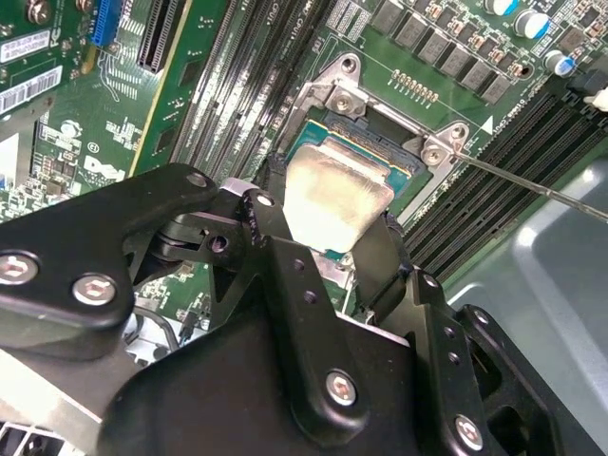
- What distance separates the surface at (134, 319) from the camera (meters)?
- 0.261 m
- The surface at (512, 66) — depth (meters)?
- 0.144 m
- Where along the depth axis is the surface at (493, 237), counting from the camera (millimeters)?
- 193 mm
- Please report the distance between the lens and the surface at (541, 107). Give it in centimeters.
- 15.0 cm
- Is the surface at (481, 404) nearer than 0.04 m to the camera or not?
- No
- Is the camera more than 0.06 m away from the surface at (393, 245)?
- Yes
